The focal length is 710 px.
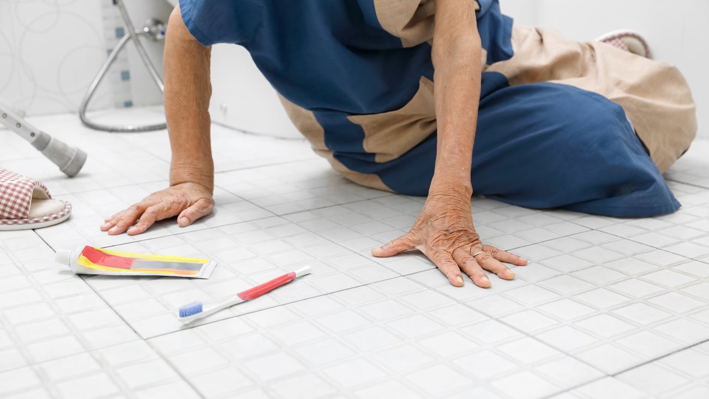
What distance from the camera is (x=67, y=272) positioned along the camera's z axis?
108 cm

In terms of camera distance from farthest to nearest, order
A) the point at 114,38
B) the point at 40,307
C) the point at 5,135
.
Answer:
the point at 114,38
the point at 5,135
the point at 40,307

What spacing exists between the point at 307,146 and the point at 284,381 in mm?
1351

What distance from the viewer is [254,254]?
1150 mm

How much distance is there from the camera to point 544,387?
0.75 meters

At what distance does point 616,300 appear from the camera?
3.17 feet

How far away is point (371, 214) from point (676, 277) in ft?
1.87

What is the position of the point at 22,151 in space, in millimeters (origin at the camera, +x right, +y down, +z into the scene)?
(-914, -131, 1941)

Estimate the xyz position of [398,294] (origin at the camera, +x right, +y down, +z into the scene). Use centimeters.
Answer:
(6, 13, 99)

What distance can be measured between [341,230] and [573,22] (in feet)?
4.25

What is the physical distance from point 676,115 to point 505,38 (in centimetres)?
41

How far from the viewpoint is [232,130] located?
2.33 metres

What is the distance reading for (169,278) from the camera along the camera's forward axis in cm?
105

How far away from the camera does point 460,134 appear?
3.73ft

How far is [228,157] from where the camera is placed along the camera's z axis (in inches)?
75.8

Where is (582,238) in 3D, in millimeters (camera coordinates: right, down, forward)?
(397, 68, 1228)

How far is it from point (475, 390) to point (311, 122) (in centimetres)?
92

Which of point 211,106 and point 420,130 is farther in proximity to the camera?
point 211,106

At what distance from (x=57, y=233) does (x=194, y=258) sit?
0.34 m

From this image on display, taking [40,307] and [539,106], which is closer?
[40,307]

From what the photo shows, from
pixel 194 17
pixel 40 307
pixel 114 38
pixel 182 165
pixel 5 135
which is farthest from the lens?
pixel 114 38

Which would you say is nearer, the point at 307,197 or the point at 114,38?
the point at 307,197

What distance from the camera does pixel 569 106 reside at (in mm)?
1388
